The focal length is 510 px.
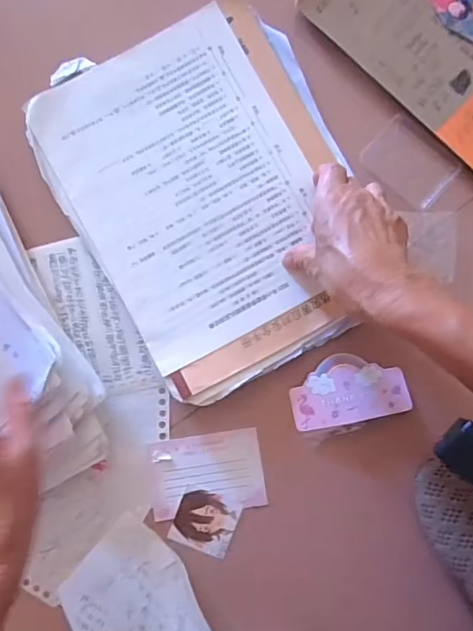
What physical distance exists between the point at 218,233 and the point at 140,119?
0.395 feet

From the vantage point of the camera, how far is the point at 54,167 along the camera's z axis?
43.4 cm

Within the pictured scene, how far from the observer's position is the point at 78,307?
1.446 ft

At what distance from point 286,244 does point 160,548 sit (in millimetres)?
274

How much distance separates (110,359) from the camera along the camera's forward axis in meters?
0.437

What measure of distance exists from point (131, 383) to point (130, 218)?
142 mm

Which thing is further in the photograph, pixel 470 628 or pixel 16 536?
pixel 470 628

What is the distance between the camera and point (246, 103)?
439 millimetres

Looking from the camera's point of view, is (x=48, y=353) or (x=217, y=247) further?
(x=217, y=247)

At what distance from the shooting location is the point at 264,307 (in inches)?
16.73

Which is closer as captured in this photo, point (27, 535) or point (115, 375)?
point (27, 535)

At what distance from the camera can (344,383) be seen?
0.419 metres

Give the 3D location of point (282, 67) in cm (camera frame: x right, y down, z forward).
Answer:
(3.9, -21.4, 44.0)

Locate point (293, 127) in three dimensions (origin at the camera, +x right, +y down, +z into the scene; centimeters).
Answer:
(4.9, -16.3, 44.1)

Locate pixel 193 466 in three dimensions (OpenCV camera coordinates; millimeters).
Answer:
(-36, 127, 426)

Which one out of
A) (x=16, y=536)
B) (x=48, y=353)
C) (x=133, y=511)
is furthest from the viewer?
(x=133, y=511)

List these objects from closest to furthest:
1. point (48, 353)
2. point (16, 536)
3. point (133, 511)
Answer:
1. point (16, 536)
2. point (48, 353)
3. point (133, 511)

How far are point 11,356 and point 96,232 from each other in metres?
0.123

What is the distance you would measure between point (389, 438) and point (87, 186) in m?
0.334

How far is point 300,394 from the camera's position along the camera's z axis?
1.393 ft

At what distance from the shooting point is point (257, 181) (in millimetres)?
433

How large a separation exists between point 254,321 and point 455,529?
22.1cm

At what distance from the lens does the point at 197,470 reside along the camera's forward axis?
0.426 m
